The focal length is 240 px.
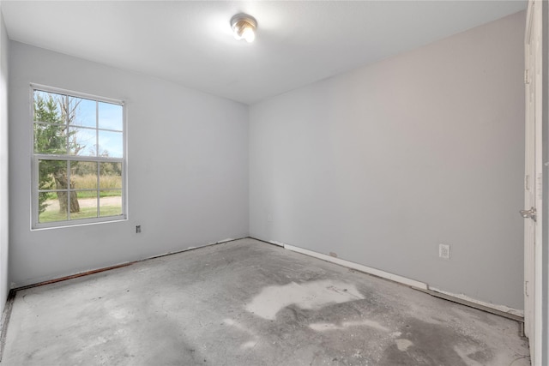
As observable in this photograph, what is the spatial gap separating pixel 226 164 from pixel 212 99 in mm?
1129

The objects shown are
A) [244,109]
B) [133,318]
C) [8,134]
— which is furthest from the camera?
[244,109]

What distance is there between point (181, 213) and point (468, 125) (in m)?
3.77

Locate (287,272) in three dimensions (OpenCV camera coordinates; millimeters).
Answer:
(165, 1108, 2986)

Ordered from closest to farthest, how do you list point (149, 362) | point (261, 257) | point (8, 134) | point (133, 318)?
1. point (149, 362)
2. point (133, 318)
3. point (8, 134)
4. point (261, 257)

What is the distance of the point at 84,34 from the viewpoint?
2.40 m

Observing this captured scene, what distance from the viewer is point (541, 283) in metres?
0.97

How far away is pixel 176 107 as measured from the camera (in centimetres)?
369

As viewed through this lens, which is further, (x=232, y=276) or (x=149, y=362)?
(x=232, y=276)

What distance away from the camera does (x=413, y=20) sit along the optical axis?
2164 mm

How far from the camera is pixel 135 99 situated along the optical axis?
3.31 meters

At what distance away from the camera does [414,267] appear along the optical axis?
8.54ft

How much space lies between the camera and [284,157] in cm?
402

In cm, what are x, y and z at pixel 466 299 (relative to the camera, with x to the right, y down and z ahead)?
(180, 110, 226)

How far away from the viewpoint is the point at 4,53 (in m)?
2.20

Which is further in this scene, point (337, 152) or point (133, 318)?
point (337, 152)

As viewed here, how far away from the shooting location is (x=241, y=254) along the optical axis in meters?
3.67

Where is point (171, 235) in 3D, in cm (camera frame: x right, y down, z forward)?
(-157, 80, 368)

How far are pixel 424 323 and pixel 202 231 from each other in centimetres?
322

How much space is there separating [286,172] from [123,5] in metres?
2.79

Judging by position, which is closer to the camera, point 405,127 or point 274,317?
point 274,317

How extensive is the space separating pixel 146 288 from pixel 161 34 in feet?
8.54

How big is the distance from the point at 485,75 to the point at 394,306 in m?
2.25
